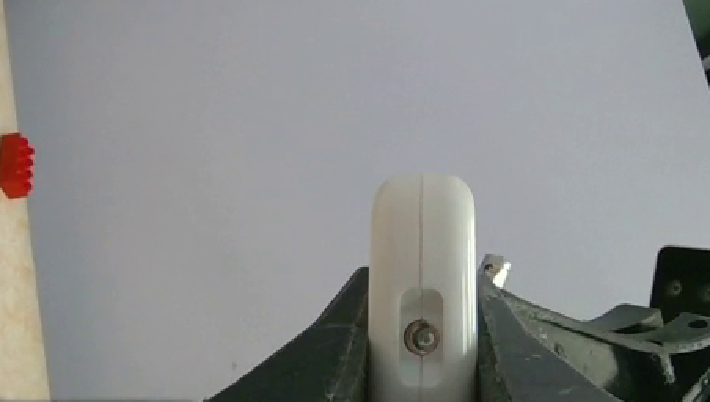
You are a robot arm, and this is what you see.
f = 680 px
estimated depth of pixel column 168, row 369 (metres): 0.832
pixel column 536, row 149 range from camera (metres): 0.922
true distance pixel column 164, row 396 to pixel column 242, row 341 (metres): 0.108
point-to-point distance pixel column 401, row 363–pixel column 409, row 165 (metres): 0.807
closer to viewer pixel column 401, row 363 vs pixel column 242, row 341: pixel column 401, row 363
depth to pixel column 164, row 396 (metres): 0.825
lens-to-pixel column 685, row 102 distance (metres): 0.954
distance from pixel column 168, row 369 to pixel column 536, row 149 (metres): 0.551
